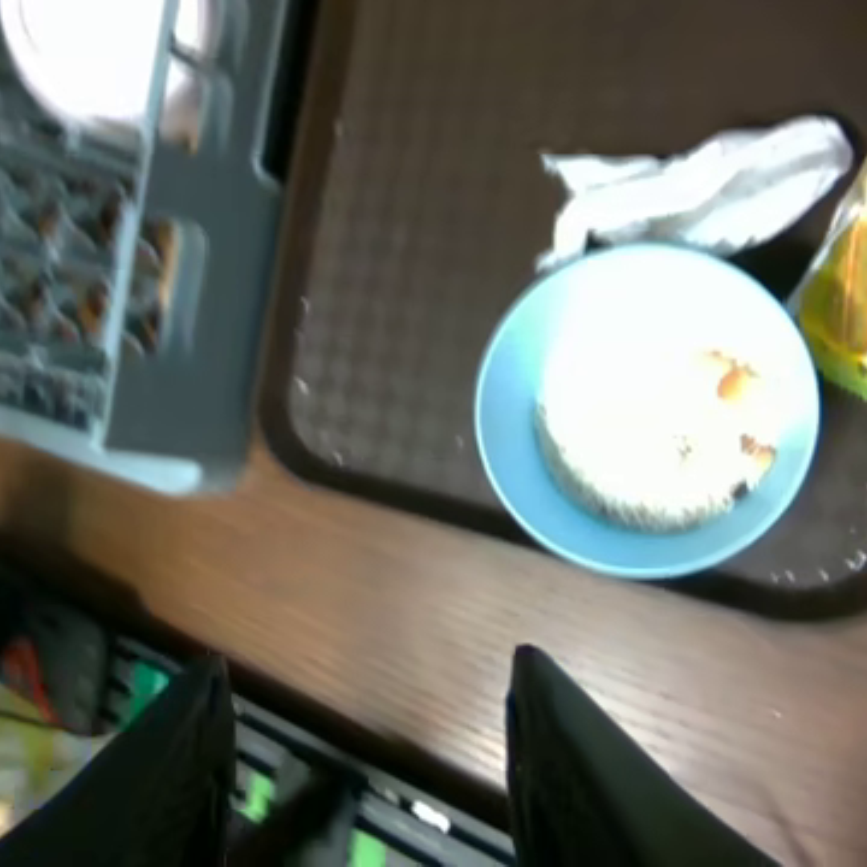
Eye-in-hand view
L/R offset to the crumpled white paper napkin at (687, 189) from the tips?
12.9 centimeters right

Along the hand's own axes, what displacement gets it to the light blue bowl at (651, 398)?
12.0 centimeters right, 5.0 centimeters down and 22.5 centimeters forward

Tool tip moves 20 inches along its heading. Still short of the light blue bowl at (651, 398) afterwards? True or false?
False

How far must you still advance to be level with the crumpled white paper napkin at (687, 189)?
24.5 centimeters

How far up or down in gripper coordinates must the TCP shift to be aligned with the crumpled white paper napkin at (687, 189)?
3.1 centimeters up

